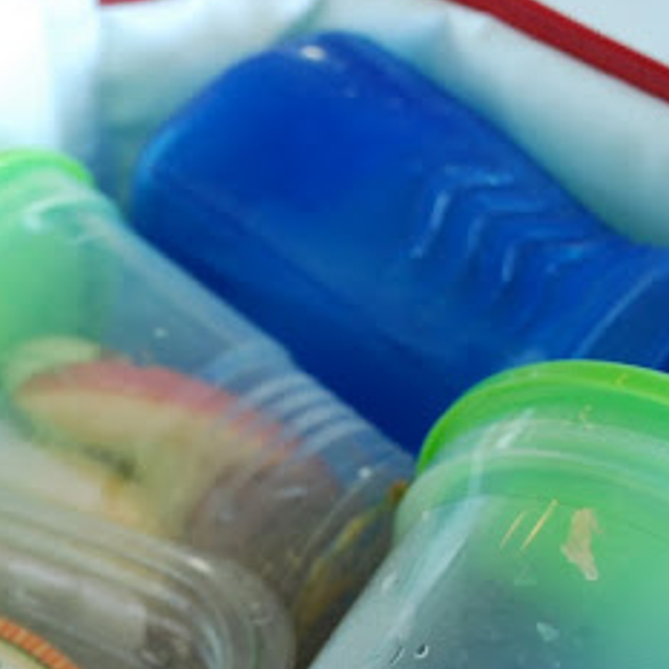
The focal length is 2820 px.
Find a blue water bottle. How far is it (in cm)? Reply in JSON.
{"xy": [512, 268], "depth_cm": 51.4}
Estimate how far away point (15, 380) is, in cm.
51.5
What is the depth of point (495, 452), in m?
0.444
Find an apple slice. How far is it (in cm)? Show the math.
Pixel: (147, 426)
Edges: (10, 366), (268, 463)
Apparent span = sqrt((268 - 10)^2 + (463 - 366)^2) = 276 px
Actual span: about 5.0 cm
Depth = focal length * actual span / apparent span = 2820 * 5.0 / 276 = 51.1 cm
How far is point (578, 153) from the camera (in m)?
0.537
